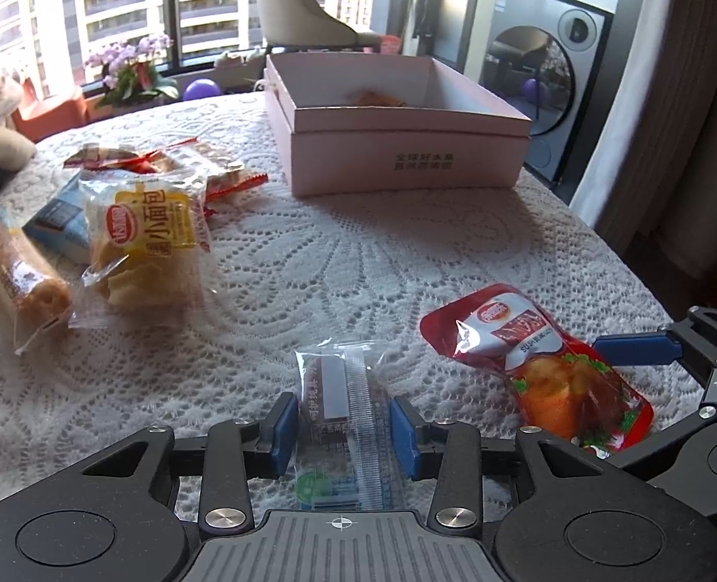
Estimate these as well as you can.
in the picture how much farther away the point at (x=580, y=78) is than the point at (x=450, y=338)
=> The depth of the point at (x=580, y=78) minus the depth of the point at (x=450, y=338) comes out to 1002 millimeters.
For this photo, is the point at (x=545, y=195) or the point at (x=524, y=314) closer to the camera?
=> When the point at (x=545, y=195) and the point at (x=524, y=314) are compared by distance to the camera, the closer is the point at (x=524, y=314).
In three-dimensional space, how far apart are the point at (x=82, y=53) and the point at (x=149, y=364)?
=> Between the point at (x=82, y=53) and the point at (x=149, y=364), the distance is 2398 millimeters.
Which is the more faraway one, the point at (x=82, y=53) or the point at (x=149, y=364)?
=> Out of the point at (x=82, y=53) and the point at (x=149, y=364), the one further from the camera is the point at (x=82, y=53).
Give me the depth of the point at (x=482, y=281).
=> Seen from the camera, the point at (x=482, y=281) lies at a depth of 238 millimeters.
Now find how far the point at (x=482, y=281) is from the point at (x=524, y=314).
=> From the point at (x=524, y=314) to the point at (x=482, y=281) it is 52 millimeters.
